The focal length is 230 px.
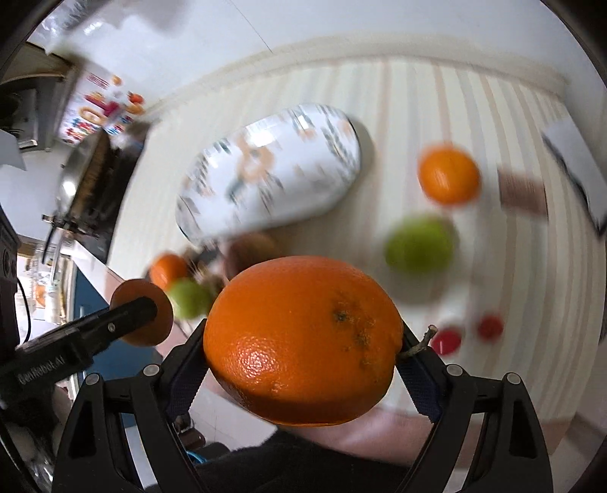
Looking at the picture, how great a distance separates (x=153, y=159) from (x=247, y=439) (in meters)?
1.453

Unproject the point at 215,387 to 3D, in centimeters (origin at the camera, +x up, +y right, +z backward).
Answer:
(-18.7, -12.4, -28.4)

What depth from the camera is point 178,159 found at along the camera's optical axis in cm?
41.3

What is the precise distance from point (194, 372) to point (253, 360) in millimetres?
34

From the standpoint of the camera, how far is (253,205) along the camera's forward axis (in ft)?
0.958

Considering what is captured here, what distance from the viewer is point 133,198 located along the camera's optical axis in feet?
1.582

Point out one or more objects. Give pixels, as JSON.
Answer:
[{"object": "white paper", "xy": [576, 167]}, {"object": "pan", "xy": [82, 178]}, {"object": "brown card", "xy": [521, 193]}]

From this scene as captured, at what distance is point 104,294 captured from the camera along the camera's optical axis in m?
0.494

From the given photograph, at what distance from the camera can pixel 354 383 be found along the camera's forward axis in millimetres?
67

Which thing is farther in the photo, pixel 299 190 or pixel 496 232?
pixel 299 190

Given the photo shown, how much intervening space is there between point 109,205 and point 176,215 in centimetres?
45.5

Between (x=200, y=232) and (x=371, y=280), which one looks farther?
(x=200, y=232)

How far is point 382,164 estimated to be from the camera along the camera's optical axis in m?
0.241

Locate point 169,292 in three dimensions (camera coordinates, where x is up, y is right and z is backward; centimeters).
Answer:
(-4.5, -17.2, -26.6)

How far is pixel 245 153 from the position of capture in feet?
1.041

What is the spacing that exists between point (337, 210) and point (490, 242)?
0.173 meters

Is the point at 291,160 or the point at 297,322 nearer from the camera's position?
the point at 297,322

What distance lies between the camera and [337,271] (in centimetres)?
8.6
